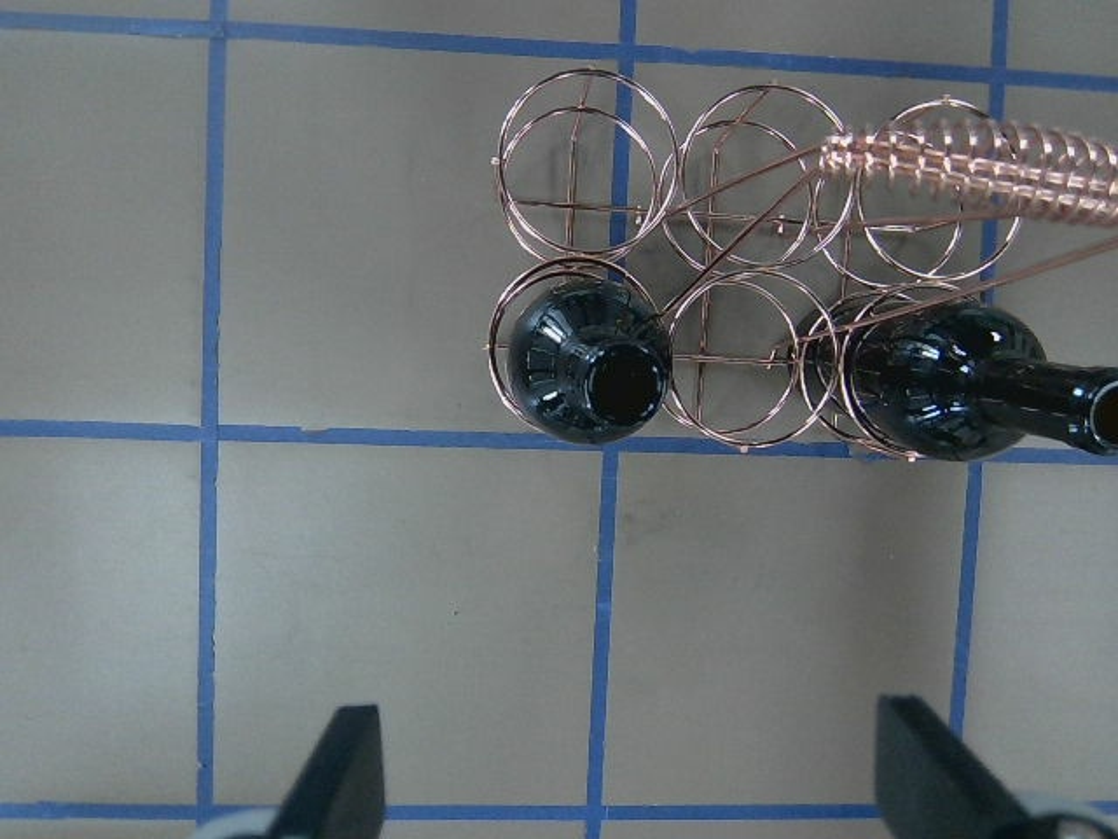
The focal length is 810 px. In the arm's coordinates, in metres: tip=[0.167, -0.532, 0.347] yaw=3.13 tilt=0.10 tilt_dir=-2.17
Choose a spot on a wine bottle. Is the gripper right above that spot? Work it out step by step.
Wine bottle: at (568, 331)
Spot straight below the gripper: (553, 510)
Error right in the picture: about 0.001 m
Error up in the picture: about 0.093 m
Picture right, in the arm's axes = (cos(yaw), sin(yaw)) = (cos(3.13), sin(3.13)) = (-1.000, 0.012)
Picture up, in the arm's axes = (-sin(yaw), cos(yaw)) = (-0.012, -1.000)
Move = error right * picture right + error up * picture up = 0.001 * (-1.000, 0.012) + 0.093 * (-0.012, -1.000) = (-0.002, -0.093) m
New position = tip + move = (0.167, -0.532) + (-0.002, -0.093) = (0.165, -0.625) m
Length of the move = sqrt((-0.002)^2 + (-0.093)^2) = 0.093 m
Lined up (within 0.02 m)? 0.093 >= 0.02, so no
